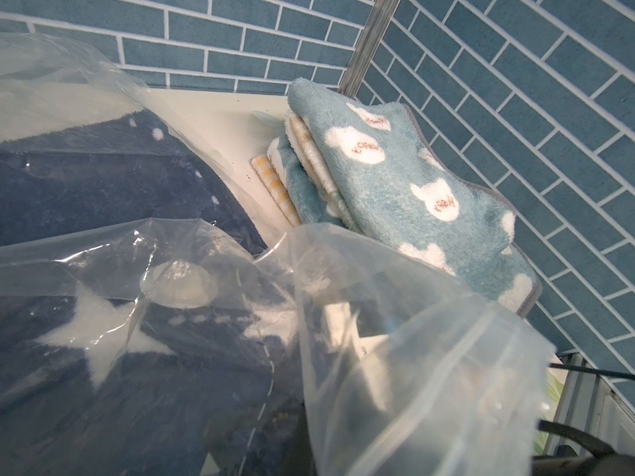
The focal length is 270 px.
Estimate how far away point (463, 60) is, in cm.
49.1
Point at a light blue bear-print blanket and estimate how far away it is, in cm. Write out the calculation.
Pixel: (437, 217)
Edge pixels: (291, 83), (531, 305)
Span in pixels = √((531 − 291)² + (305 − 83)²) = 327 px
Real span ≈ 37.0 cm
Depth = focal length × real span ÷ span in pixels = 270 × 37.0 ÷ 327 = 30.6 cm
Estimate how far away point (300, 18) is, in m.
0.480
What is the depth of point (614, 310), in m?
0.439
